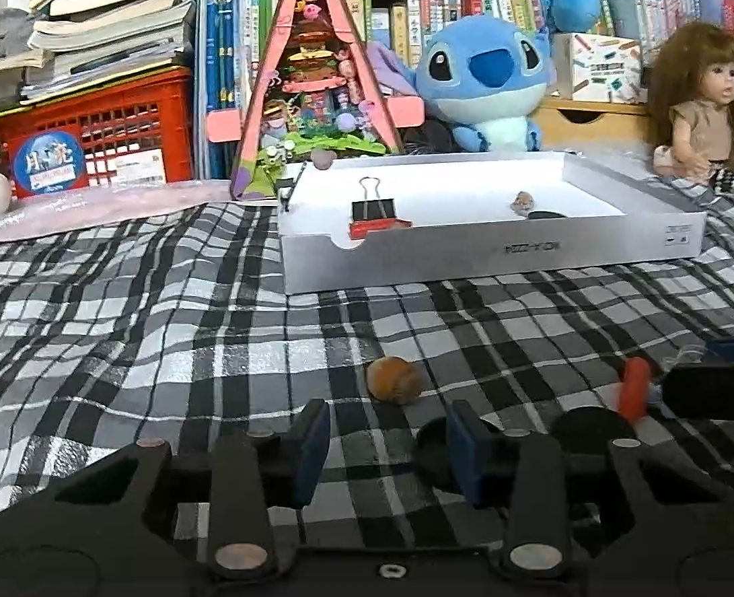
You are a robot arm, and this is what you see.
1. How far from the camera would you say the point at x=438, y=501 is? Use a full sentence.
In this image, the depth of the point at x=438, y=501 is roughly 15.1 cm.
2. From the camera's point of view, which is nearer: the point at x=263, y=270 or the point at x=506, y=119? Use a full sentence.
Looking at the point at x=263, y=270 and the point at x=506, y=119, what sits nearer the lens is the point at x=263, y=270.
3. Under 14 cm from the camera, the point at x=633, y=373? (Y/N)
N
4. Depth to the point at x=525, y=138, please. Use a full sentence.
The depth of the point at x=525, y=138 is 50.7 cm.
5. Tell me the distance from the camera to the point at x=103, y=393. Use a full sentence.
From the viewpoint of this photo, the point at x=103, y=393 is 19.2 cm away.
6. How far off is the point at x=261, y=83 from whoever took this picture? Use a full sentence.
The point at x=261, y=83 sits 44.1 cm from the camera.
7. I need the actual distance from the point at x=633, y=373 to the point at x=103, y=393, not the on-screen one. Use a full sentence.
The point at x=103, y=393 lies at a distance from the point at x=633, y=373 of about 22.4 cm.
